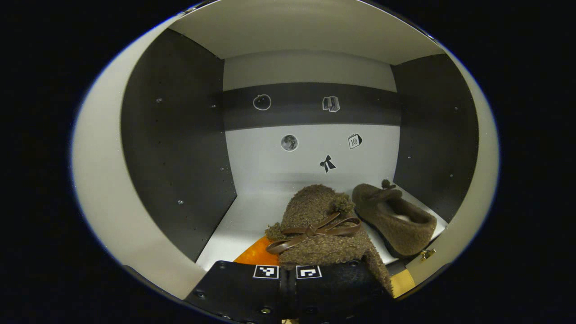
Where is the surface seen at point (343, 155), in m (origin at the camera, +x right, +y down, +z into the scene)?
(0.148, -0.022, 0.371)

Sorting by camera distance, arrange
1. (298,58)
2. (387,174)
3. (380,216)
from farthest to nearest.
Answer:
(387,174) → (298,58) → (380,216)

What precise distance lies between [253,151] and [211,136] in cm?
11.8

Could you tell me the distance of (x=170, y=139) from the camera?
14.9 cm

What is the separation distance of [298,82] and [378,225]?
38.8 cm

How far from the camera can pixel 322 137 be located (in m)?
0.353

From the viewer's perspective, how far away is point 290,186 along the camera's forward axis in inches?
15.47

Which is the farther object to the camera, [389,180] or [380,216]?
[389,180]

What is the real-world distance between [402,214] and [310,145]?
27.4 centimetres

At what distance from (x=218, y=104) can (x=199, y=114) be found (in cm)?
8.7

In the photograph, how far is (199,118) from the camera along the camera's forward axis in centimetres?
22.1

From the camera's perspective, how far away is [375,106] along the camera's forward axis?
1.070ft

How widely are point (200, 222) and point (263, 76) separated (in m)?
0.390

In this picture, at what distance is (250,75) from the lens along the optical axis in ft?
0.962

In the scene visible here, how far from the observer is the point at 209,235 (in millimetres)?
219

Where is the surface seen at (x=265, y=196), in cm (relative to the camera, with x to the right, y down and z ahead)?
(-6.5, 10.5, 38.8)

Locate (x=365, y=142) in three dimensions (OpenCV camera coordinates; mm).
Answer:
(215, -65, 361)

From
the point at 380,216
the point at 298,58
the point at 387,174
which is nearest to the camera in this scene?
the point at 380,216

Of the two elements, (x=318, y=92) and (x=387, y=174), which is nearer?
(x=318, y=92)

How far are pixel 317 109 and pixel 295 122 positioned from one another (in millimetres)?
69

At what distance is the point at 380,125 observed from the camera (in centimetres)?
34.5

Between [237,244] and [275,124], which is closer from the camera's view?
[237,244]

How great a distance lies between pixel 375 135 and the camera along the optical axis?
35.4cm
